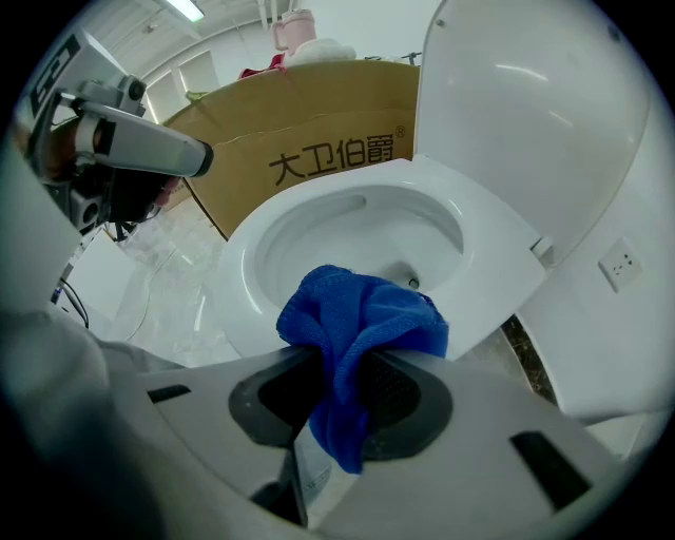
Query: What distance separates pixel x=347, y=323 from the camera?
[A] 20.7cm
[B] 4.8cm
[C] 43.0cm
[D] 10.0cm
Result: [D] 10.0cm
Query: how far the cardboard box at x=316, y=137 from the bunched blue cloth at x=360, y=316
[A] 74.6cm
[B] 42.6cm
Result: [B] 42.6cm
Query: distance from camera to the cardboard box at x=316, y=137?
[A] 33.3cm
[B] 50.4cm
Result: [A] 33.3cm
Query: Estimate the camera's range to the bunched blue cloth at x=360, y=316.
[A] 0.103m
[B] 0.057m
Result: [A] 0.103m
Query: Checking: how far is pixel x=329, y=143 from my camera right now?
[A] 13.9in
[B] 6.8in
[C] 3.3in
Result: [A] 13.9in
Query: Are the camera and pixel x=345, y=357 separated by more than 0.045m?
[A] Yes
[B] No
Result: [A] Yes
